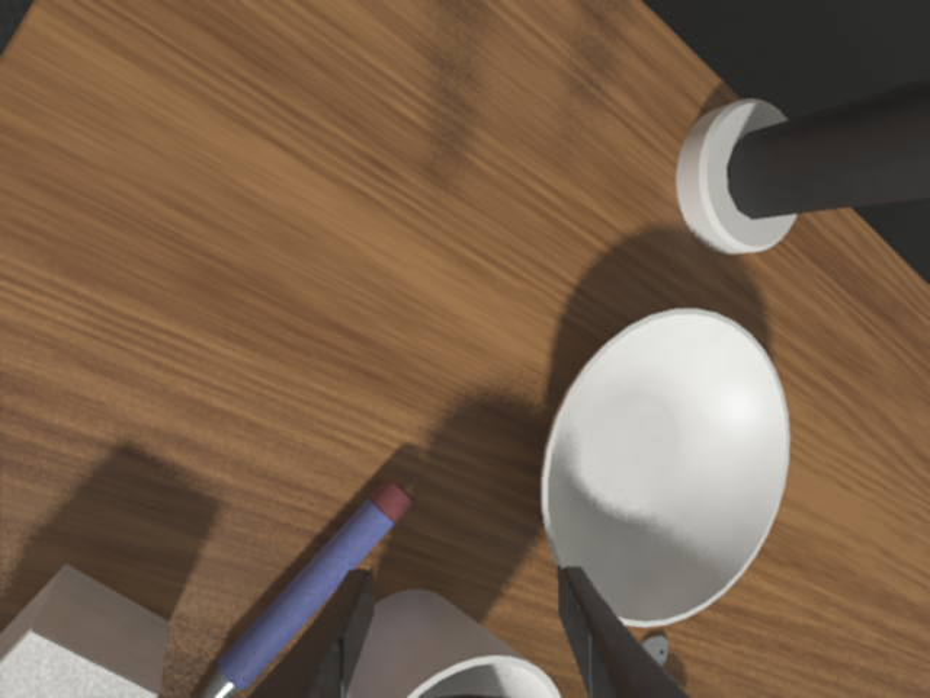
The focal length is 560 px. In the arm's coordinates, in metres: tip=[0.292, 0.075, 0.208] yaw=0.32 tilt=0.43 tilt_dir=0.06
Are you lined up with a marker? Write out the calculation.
Marker: at (307, 591)
Spot straight below the gripper: (357, 462)
Offset right in the image ≈ -0.027 m
Offset up in the image ≈ -0.051 m
Image right, in the arm's axes = (cos(yaw), sin(yaw)) = (cos(0.32), sin(0.32)) = (0.949, 0.315)
Image up, in the arm's axes = (-sin(yaw), cos(yaw)) = (-0.315, 0.949)
Move = offset right · image right + offset up · image up = -0.027 · (0.949, 0.315) + (-0.051) · (-0.315, 0.949) = (-0.010, -0.057) m
Goal = tip + move = (0.292, 0.075) + (-0.010, -0.057) = (0.282, 0.018) m
Length of the move = √((-0.010)² + (-0.057)²) = 0.058 m
Lined up (within 0.02 m)? 0.058 ≥ 0.02, so no
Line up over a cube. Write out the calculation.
Cube: at (82, 644)
Spot straight below the gripper: (357, 462)
Offset right in the image ≈ -0.106 m
Offset up in the image ≈ -0.038 m
Image right, in the arm's axes = (cos(yaw), sin(yaw)) = (cos(0.32), sin(0.32)) = (0.949, 0.315)
Image up, in the arm's axes = (-sin(yaw), cos(yaw)) = (-0.315, 0.949)
Move = offset right · image right + offset up · image up = -0.106 · (0.949, 0.315) + (-0.038) · (-0.315, 0.949) = (-0.089, -0.069) m
Goal = tip + move = (0.292, 0.075) + (-0.089, -0.069) = (0.203, 0.006) m
Length of the move = √((-0.089)² + (-0.069)²) = 0.113 m
Lined up already (within 0.02 m)? 0.113 ≥ 0.02, so no
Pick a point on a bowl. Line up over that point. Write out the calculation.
Bowl: at (666, 464)
Spot straight below the gripper: (357, 462)
Offset right in the image ≈ 0.192 m
Offset up in the image ≈ -0.027 m
Image right, in the arm's axes = (cos(yaw), sin(yaw)) = (cos(0.32), sin(0.32)) = (0.949, 0.315)
Image up, in the arm's axes = (-sin(yaw), cos(yaw)) = (-0.315, 0.949)
Move = offset right · image right + offset up · image up = 0.192 · (0.949, 0.315) + (-0.027) · (-0.315, 0.949) = (0.191, 0.035) m
Goal = tip + move = (0.292, 0.075) + (0.191, 0.035) = (0.483, 0.110) m
Length of the move = √(0.191² + 0.035²) = 0.194 m
Lined up already (within 0.02 m)? 0.194 ≥ 0.02, so no
